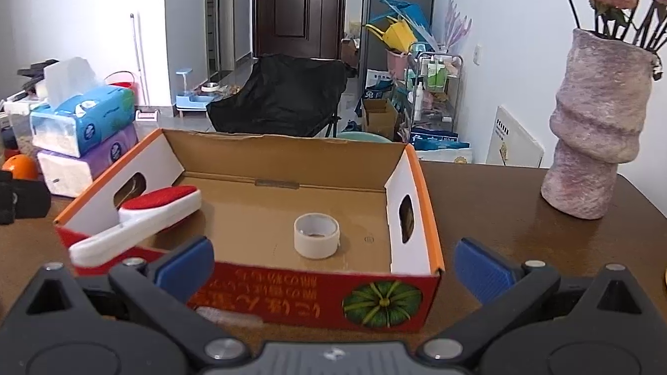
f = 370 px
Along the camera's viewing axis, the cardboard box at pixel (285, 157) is 0.46 m out.
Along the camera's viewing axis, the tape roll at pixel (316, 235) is 0.38 m out.
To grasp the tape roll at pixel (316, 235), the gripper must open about 0.04 m.
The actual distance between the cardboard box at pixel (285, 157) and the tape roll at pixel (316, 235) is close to 0.12 m.
